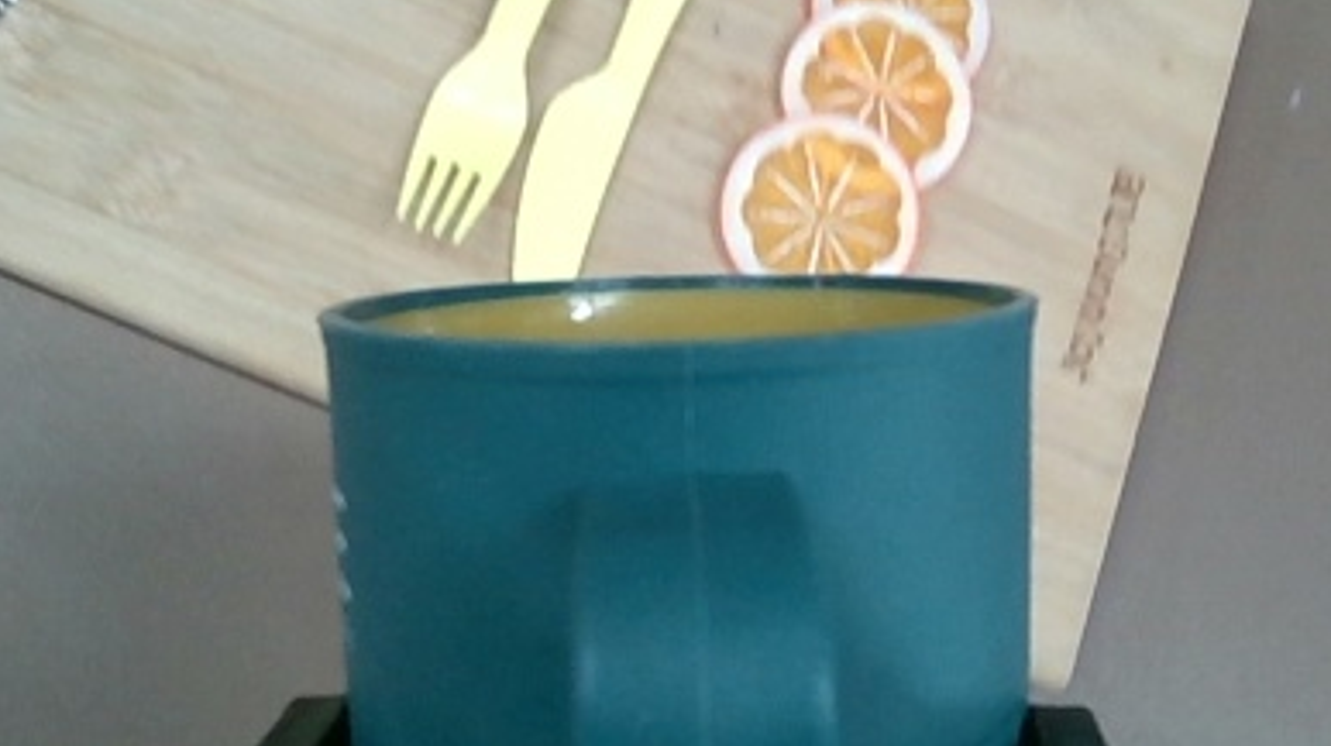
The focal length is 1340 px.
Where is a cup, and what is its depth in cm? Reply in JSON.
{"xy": [682, 538], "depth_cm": 10.3}
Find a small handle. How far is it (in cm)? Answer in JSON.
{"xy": [706, 709], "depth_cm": 9.6}
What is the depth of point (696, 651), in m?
0.10
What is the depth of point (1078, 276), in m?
0.40
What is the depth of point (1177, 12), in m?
0.43
